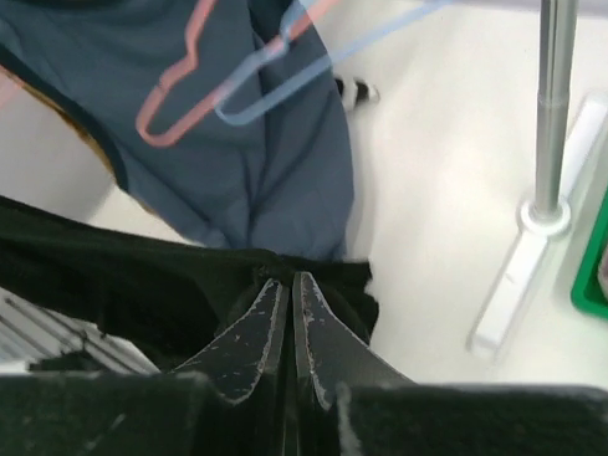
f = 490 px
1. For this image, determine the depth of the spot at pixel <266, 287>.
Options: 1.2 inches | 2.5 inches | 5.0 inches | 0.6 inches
5.0 inches
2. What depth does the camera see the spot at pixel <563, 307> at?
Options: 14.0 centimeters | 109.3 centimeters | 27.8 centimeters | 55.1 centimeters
55.1 centimeters
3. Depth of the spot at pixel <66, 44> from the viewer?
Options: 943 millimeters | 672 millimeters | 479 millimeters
479 millimeters
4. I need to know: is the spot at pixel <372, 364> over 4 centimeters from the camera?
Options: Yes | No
Yes
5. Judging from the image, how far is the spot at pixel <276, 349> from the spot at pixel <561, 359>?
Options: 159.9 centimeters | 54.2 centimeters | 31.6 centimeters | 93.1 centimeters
54.2 centimeters
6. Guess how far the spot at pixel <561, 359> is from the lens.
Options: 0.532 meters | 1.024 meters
0.532 meters
